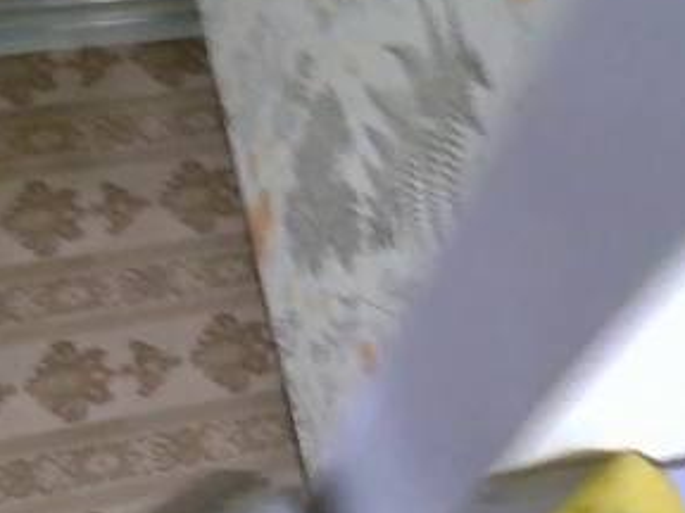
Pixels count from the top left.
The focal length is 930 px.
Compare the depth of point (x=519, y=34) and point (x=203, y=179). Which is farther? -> Point (x=203, y=179).
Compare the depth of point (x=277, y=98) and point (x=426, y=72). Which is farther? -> Point (x=277, y=98).
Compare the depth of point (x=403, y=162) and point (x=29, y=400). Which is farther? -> Point (x=29, y=400).
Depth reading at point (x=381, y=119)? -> About 0.463 m.
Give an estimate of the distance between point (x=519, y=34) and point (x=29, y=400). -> About 0.524 m.
